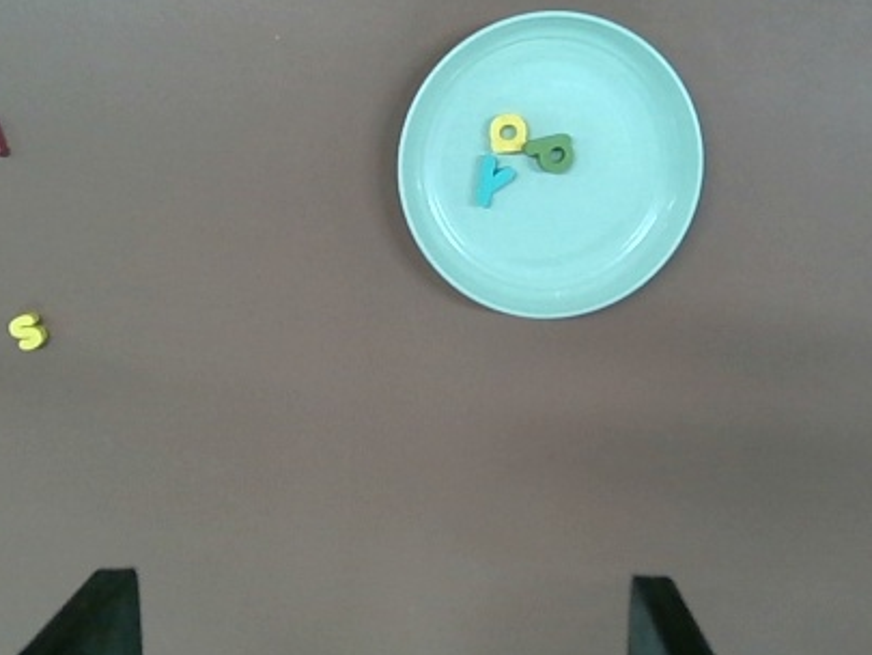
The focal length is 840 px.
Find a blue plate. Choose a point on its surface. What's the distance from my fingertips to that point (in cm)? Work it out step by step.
Where the fingertips would meet: pixel (391, 593), depth ≈ 16.4 cm
Blue plate: pixel (563, 244), depth ≈ 57.4 cm
Forward = object depth - fingertip depth = 57.4 - 16.4 = 41.0 cm
Right of the fingertips ≈ 9.1 cm
Down from the fingertips ≈ -9.1 cm
Straight-line distance = √(forward² + right² + down²) = √(41.0² + 9.1² + (-9.1)²) = 43.0 cm
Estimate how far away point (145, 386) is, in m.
0.60
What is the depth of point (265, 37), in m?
0.55
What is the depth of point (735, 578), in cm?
63.7
